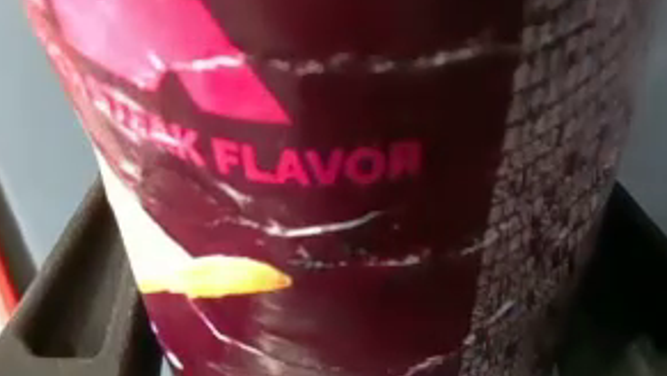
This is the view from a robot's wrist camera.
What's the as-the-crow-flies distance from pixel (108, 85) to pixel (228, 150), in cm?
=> 1.1 cm
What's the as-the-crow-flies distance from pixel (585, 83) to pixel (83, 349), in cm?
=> 6.6 cm
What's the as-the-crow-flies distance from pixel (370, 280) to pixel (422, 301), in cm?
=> 0.7 cm
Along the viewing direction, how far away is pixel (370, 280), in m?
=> 0.069 m
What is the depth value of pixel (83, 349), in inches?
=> 3.6 in
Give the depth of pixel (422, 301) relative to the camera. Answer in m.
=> 0.072 m
